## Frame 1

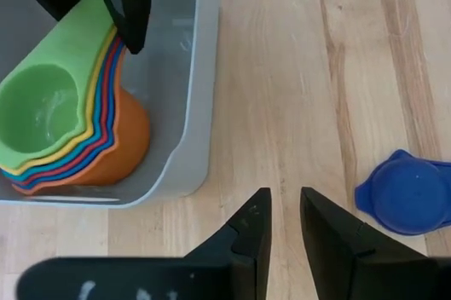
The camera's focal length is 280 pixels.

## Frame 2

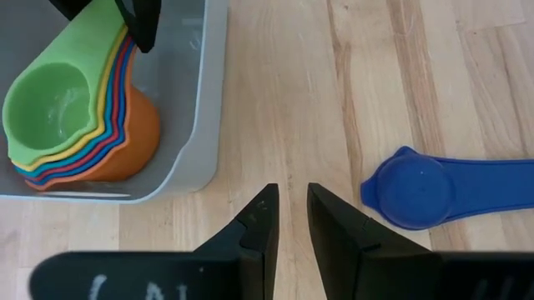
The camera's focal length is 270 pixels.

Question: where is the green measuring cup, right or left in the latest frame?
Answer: left

